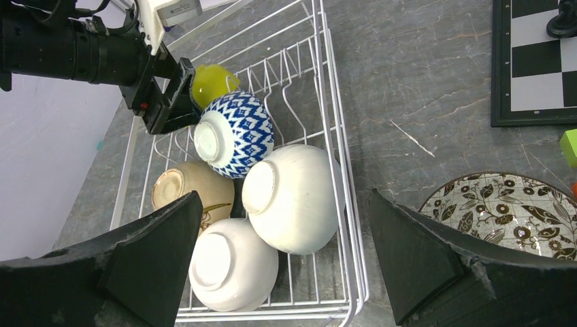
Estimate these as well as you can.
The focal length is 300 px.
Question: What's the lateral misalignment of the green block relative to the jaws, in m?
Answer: right by 0.232

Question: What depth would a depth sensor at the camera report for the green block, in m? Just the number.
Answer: 0.240

